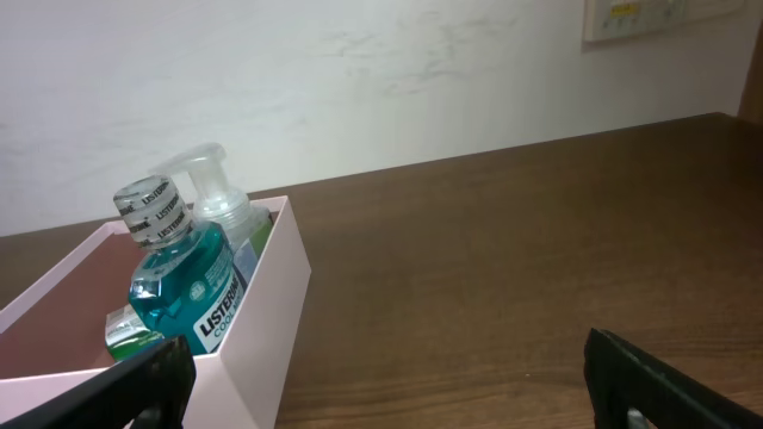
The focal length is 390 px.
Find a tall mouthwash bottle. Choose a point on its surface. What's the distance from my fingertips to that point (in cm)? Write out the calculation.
Where the fingertips would meet: pixel (377, 355), depth ~ 9.5 cm
Tall mouthwash bottle: pixel (186, 287), depth ~ 22.1 cm
Ahead = object depth - fingertip depth = 22.1 - 9.5 = 12.6 cm
Right of the fingertips ~ -11.0 cm
Down from the fingertips ~ 0.8 cm
Distance = sqrt(ahead**2 + right**2 + down**2) = sqrt(12.6**2 + (-11.0)**2 + 0.8**2) = 16.7 cm
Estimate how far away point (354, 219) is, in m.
0.504
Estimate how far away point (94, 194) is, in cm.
63.3
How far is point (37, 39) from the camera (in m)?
0.519
